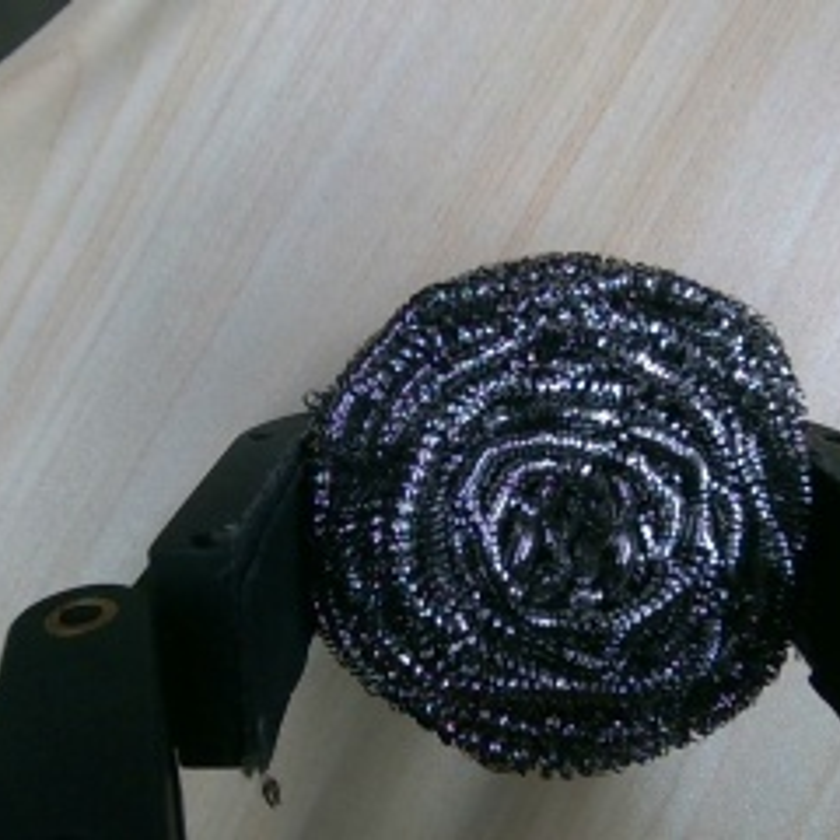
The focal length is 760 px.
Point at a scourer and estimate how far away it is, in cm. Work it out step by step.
Position in the image: (558, 446)
Endpoints: (558, 257), (558, 771)
Size in the image = 771 - 257 = 514 px
Physical size ≈ 5.6 cm
Distance = focal length × physical size / size in the image = 760 × 5.6 / 514 = 8.3 cm
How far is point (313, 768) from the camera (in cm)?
12.7
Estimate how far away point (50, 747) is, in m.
0.05
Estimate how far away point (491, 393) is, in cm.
8.1
